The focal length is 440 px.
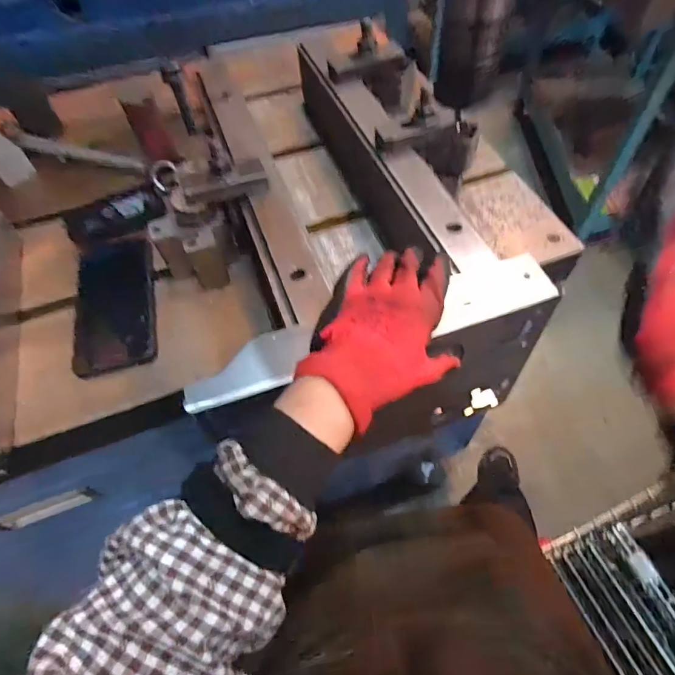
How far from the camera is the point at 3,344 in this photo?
0.43m

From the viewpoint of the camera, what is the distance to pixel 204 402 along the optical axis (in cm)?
31.5

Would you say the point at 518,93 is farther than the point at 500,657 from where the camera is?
Yes

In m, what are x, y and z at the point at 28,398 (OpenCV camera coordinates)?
(-0.292, 0.058, 0.421)

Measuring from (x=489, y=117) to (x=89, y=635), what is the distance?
2.19 meters

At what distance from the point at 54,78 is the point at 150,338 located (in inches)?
18.67

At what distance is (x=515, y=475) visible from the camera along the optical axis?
1.08 metres

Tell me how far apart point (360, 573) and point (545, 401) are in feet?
2.82

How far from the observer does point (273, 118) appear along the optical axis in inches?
25.42

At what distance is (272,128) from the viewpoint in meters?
0.63

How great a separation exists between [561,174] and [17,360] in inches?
64.86

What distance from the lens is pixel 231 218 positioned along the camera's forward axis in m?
0.46

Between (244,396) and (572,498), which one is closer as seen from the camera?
(244,396)

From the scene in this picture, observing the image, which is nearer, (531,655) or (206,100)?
(531,655)

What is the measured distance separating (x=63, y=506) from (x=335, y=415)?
0.41 metres

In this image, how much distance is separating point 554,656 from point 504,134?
202.0 cm

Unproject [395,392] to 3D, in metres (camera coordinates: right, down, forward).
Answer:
(0.038, 0.036, 0.287)

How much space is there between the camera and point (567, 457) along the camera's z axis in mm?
1159

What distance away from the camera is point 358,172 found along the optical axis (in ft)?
1.82

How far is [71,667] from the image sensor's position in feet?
0.67

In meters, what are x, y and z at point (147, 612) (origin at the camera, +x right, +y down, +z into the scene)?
(-0.092, 0.132, 0.211)

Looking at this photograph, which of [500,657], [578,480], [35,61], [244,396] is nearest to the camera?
[244,396]

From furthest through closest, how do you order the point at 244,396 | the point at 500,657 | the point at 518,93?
the point at 518,93, the point at 500,657, the point at 244,396
